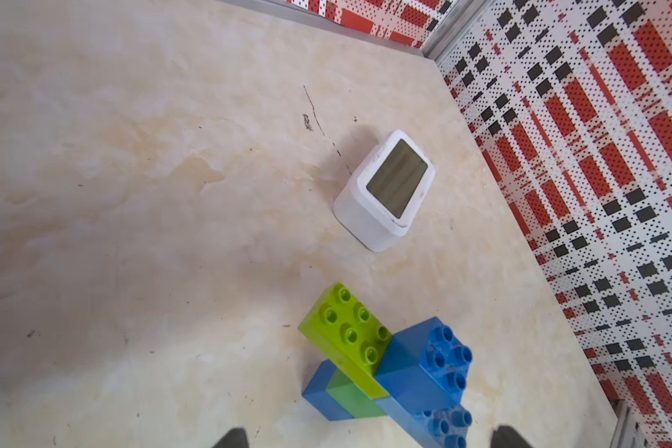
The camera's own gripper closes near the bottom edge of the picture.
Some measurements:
| gap fingertips the lime brick near (340, 326) | 9.4 centimeters |
| lateral move to align with the blue brick near (426, 360) | Right: 2.9 centimeters |
| the blue brick near (426, 360) distance along gripper axis | 6.2 centimeters |
